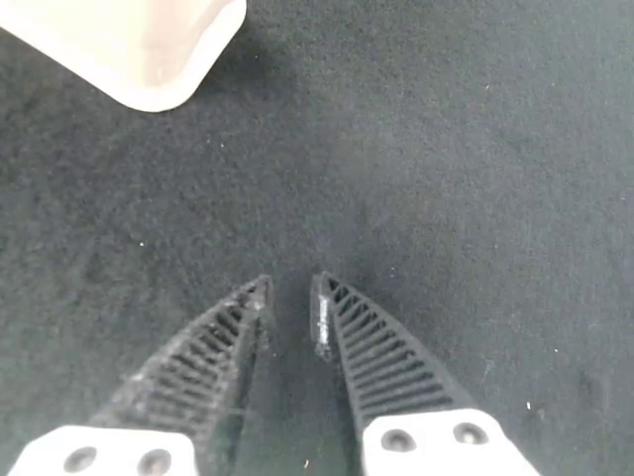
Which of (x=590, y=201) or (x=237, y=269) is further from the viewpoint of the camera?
(x=590, y=201)

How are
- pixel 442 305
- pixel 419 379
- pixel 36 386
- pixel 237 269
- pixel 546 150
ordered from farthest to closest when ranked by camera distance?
1. pixel 546 150
2. pixel 442 305
3. pixel 237 269
4. pixel 36 386
5. pixel 419 379

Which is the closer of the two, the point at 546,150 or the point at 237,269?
the point at 237,269

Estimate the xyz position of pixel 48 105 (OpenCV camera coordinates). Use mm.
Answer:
(-88, -42, 152)

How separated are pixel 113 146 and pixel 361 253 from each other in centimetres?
10.1

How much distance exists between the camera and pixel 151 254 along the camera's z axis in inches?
6.07

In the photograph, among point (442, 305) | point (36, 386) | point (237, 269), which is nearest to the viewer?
point (36, 386)

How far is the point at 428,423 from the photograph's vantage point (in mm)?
81

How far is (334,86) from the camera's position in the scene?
0.196m

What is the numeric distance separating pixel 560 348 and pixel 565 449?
0.045 metres

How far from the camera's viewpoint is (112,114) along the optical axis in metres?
0.159

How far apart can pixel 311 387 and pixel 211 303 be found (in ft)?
0.158

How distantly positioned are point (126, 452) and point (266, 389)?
8.9 cm

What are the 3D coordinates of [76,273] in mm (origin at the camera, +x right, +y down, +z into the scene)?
(-75, 14, 145)

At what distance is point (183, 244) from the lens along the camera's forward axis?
15.9 cm

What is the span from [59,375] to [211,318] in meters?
0.060

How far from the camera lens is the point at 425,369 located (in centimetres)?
9.7

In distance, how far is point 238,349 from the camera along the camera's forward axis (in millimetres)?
104

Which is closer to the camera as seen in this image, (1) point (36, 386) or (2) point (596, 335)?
(1) point (36, 386)

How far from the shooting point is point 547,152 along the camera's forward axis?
0.237 metres

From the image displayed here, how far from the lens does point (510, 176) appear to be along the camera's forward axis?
224mm

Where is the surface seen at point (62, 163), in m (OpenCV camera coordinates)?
(-0.082, -0.022, 0.150)

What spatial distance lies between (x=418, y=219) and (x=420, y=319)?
0.043 m
